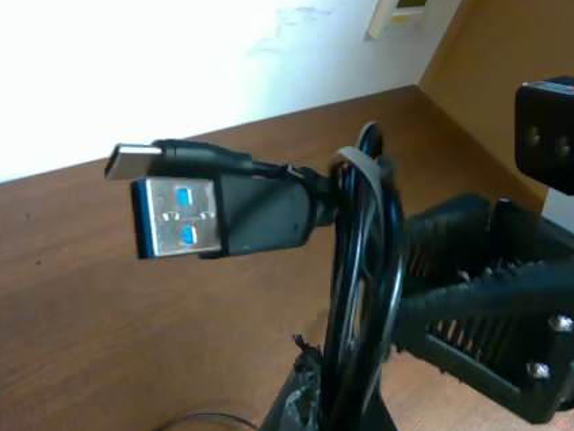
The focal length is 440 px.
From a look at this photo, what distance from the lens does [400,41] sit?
2.615ft

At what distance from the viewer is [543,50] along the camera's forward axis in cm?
71.6

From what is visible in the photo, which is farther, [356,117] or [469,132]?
[469,132]

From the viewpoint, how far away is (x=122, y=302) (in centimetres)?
49.1

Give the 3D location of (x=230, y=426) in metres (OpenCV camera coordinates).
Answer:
(-0.053, 0.204, 0.433)

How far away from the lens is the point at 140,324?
0.479m

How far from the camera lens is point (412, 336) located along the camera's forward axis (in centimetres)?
15.3

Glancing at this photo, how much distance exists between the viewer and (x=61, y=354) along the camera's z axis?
446 millimetres

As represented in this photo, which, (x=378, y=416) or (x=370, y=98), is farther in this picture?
(x=370, y=98)

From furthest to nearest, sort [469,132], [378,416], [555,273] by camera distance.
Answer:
[469,132]
[555,273]
[378,416]

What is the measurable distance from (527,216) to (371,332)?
0.467ft

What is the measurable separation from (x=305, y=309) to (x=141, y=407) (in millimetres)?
201

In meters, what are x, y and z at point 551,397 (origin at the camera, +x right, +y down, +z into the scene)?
(0.098, 0.068, 0.152)

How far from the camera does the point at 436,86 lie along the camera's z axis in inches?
35.96

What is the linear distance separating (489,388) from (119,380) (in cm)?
37.8

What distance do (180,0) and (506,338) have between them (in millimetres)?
497

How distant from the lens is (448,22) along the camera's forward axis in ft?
2.723
